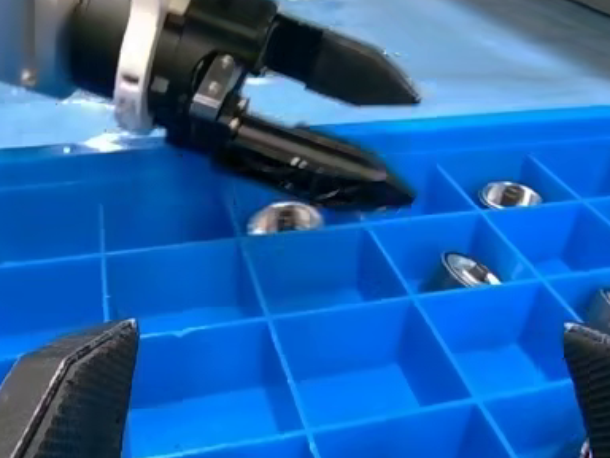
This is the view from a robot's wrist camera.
camera depth of point x=107, y=151 (m): 0.248
point x=553, y=318 camera range (m): 0.226
point x=88, y=412 ↔ point x=350, y=301 distance (m): 0.184
point x=88, y=412 depth value (m): 0.077
point x=264, y=271 depth (from camera) (m): 0.244
point x=99, y=143 distance to camera (m): 0.254
